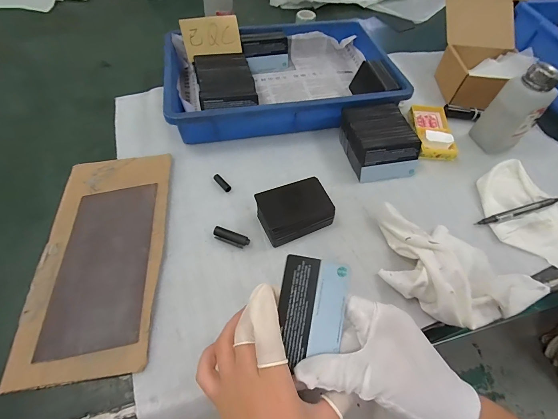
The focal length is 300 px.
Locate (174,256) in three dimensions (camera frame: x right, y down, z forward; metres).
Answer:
(-0.123, 0.055, 0.354)

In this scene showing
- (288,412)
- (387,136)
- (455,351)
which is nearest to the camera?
(288,412)

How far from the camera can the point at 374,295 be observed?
0.344 meters

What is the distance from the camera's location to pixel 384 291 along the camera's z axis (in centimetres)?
34.7

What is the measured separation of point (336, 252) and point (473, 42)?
1.629 feet

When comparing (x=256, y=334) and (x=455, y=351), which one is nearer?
(x=256, y=334)

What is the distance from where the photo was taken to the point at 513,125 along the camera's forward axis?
439mm

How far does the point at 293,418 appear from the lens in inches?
7.52

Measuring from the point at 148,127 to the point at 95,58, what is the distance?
247 mm

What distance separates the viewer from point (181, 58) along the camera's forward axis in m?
0.550

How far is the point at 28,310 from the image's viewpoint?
12.31 inches

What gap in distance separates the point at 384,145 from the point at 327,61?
278 mm

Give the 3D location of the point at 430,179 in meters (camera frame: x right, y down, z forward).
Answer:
(0.220, -0.043, 0.438)

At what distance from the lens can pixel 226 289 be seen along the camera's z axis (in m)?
0.341

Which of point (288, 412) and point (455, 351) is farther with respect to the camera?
point (455, 351)

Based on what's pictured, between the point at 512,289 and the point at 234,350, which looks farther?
the point at 512,289

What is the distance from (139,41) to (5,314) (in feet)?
1.755

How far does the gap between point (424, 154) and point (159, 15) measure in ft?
2.054

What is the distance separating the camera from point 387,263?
0.362 m

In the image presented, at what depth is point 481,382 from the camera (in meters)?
0.967

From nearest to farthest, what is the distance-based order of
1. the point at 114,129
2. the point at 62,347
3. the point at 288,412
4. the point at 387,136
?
1. the point at 288,412
2. the point at 62,347
3. the point at 387,136
4. the point at 114,129

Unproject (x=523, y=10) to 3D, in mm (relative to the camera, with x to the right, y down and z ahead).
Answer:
(452, -368, 557)

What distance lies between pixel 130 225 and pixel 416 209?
0.380 metres
